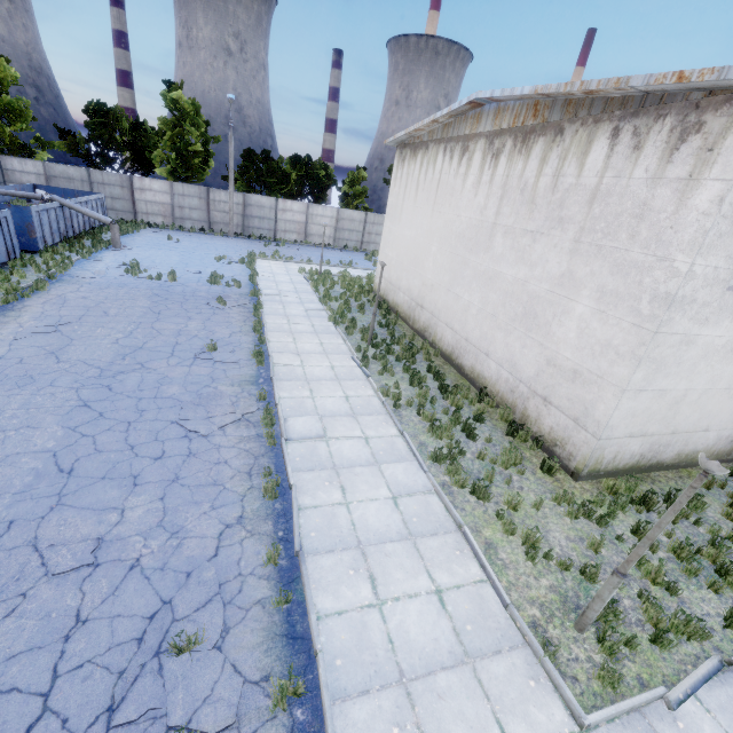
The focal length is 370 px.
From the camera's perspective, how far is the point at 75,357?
10500 millimetres

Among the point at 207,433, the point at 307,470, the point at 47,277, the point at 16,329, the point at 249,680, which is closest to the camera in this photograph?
the point at 249,680

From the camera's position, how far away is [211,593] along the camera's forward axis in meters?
5.26

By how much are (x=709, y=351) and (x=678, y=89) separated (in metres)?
5.31

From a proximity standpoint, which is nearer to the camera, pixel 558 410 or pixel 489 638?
pixel 489 638

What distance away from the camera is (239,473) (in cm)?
751

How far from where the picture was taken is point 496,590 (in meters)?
6.02

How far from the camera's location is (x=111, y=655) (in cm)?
449

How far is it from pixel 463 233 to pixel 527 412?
708 centimetres

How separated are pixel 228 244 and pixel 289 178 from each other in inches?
439

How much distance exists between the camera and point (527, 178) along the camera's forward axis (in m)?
10.6

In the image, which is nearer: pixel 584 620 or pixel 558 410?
pixel 584 620

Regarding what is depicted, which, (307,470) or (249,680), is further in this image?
(307,470)

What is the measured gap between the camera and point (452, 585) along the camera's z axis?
19.8ft

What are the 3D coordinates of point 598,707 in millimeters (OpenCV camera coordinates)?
(3043, 4470, 4809)

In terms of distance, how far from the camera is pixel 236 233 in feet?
110

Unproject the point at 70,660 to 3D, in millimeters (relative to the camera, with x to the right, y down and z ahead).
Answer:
(-3544, 3516, 4387)

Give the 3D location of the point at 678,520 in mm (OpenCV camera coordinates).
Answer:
(6872, 3392, 8070)

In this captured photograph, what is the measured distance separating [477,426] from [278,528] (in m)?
6.38

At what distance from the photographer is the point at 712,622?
6.18 m

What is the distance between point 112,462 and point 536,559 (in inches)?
328

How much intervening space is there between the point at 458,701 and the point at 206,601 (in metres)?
3.58

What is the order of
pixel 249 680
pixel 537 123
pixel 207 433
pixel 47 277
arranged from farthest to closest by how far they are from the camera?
pixel 47 277, pixel 537 123, pixel 207 433, pixel 249 680
